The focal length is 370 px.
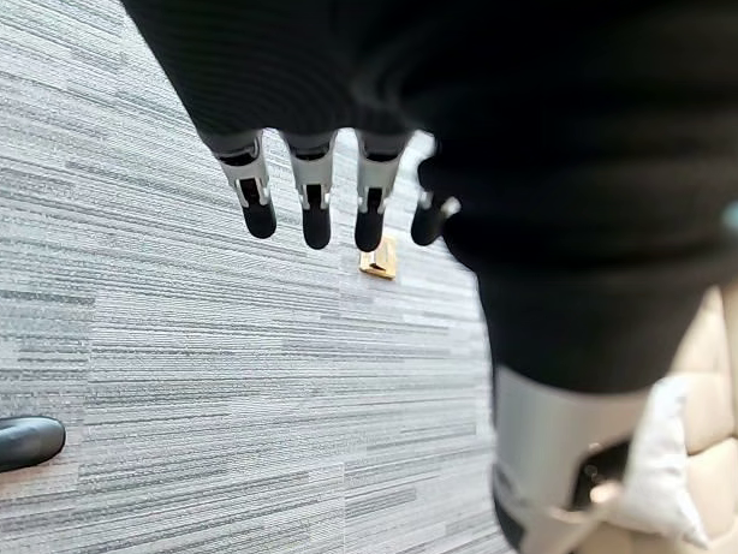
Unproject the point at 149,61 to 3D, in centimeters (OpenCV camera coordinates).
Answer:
(-34.4, -33.6, 62.3)

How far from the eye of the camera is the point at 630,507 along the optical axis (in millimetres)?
990

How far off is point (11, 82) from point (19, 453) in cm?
48.2

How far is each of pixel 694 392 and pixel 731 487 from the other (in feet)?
0.97

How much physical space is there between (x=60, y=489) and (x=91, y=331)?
20.3 centimetres

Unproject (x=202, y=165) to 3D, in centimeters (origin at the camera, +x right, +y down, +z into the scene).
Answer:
(-27.7, -18.4, 64.8)

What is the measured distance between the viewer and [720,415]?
1018 mm

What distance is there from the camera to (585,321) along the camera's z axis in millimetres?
64

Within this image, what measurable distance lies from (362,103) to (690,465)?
1367mm

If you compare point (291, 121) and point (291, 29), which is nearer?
point (291, 29)

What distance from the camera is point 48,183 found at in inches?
20.54

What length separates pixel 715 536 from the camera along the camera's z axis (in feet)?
3.08

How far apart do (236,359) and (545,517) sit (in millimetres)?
613

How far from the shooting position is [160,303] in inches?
22.46

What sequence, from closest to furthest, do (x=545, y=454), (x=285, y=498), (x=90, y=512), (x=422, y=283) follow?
1. (x=545, y=454)
2. (x=90, y=512)
3. (x=285, y=498)
4. (x=422, y=283)

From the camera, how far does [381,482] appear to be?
2.490 feet

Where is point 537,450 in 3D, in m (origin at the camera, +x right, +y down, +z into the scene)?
(0.035, 0.036, 0.076)

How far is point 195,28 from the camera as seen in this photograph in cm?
7.2

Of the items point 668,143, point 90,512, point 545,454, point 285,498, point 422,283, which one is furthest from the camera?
point 422,283

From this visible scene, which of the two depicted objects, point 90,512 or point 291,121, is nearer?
point 291,121

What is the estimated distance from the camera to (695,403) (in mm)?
1008

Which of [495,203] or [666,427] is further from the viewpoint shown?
[666,427]

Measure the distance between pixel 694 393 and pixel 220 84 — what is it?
1.36 metres
